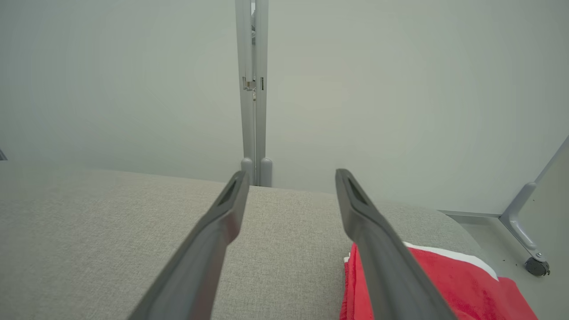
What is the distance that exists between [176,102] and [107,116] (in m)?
0.237

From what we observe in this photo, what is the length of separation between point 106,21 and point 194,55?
0.230 metres

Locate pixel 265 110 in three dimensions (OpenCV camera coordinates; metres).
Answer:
(-0.056, -0.140, 0.633)

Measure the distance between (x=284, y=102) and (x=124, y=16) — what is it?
0.449 m

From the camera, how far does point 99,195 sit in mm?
351

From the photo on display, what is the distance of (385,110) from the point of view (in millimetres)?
612

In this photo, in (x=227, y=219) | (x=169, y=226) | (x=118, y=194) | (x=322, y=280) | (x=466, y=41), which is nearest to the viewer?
(x=227, y=219)

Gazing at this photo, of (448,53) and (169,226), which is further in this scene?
(448,53)

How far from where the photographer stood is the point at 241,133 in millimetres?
668

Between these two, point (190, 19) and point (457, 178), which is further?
point (457, 178)

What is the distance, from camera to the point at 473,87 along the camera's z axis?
1.855 feet

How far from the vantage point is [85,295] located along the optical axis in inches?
8.49

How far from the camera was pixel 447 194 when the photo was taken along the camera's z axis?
0.745 metres

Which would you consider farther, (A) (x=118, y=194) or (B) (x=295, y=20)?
(B) (x=295, y=20)

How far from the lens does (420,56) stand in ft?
1.766

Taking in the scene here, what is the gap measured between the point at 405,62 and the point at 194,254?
2.115 ft

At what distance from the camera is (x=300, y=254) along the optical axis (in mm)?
279

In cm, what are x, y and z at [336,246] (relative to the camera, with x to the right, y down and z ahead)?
(7.0, 11.8, 29.5)

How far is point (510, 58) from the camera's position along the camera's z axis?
0.520m

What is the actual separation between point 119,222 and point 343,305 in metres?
0.310

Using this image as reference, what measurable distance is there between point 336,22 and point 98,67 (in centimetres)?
64.3

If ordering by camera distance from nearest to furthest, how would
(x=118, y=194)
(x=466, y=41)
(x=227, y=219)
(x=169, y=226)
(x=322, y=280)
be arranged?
(x=227, y=219) → (x=322, y=280) → (x=169, y=226) → (x=118, y=194) → (x=466, y=41)

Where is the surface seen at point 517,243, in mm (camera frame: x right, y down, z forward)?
(829, 302, 742)
